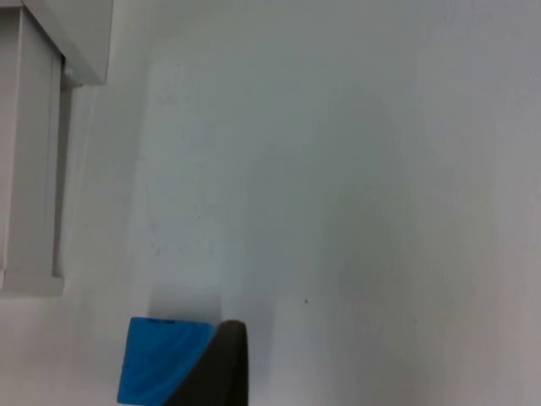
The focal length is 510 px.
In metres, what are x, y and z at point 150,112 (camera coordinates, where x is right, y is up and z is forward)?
(-0.095, 0.085, 0.415)

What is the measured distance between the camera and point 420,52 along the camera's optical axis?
41.4 cm

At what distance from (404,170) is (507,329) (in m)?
0.129

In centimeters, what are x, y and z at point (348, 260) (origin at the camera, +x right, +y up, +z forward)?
(5.6, -3.0, 36.4)

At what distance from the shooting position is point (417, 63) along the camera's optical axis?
411 mm

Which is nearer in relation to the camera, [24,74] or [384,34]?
[24,74]

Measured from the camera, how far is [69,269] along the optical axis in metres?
0.377

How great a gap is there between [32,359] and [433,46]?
14.98 inches

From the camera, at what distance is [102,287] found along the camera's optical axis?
14.59 inches

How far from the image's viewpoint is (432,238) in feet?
1.196

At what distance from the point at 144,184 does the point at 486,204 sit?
0.251 metres

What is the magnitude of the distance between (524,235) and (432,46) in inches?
6.51

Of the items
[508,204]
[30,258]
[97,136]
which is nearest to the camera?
[30,258]

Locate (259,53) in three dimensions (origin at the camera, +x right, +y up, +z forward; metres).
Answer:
(-0.008, 0.135, 0.425)

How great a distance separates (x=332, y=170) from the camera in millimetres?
387

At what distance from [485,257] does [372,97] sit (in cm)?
14.7

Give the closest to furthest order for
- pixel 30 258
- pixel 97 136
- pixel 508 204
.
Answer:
1. pixel 30 258
2. pixel 508 204
3. pixel 97 136

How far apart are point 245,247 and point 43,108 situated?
6.85 inches

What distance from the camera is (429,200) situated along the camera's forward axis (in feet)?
1.226

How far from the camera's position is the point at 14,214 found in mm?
323

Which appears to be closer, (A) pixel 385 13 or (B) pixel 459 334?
(B) pixel 459 334

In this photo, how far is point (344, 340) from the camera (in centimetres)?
34.7

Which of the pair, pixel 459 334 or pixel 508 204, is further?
pixel 508 204
